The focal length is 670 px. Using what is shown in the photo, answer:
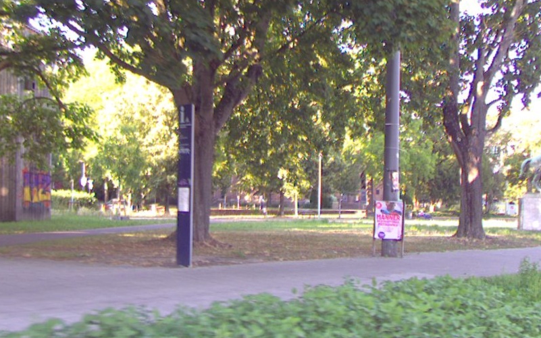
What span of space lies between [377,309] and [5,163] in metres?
24.0

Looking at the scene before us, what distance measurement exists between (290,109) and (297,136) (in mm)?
996

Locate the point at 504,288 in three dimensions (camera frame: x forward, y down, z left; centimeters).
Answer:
(988, 169, -338)

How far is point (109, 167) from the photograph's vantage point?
35654 millimetres

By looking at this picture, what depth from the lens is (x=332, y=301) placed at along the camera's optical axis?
6875 millimetres

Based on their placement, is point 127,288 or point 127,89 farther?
point 127,89

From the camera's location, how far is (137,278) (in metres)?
9.94

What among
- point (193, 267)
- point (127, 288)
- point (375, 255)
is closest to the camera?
point (127, 288)

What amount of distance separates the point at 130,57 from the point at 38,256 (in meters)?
4.69

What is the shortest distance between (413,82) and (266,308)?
15.8m

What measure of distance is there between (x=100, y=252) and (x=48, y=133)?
13.2m

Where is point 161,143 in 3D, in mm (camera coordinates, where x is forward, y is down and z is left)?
(44898, -1605, 7448)

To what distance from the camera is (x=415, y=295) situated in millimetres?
7577

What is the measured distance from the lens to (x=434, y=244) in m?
19.5

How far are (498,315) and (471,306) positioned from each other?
15.6 inches

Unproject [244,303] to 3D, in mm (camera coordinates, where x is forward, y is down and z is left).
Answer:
(7990, 1564, 331)

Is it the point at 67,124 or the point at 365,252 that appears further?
the point at 67,124

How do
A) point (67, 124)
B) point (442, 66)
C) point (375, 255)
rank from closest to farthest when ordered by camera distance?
point (375, 255)
point (442, 66)
point (67, 124)

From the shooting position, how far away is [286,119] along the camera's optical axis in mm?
23520

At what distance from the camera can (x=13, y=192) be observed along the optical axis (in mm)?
27296

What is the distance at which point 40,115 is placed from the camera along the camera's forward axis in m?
24.8

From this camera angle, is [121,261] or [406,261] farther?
[406,261]

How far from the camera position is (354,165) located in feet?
202
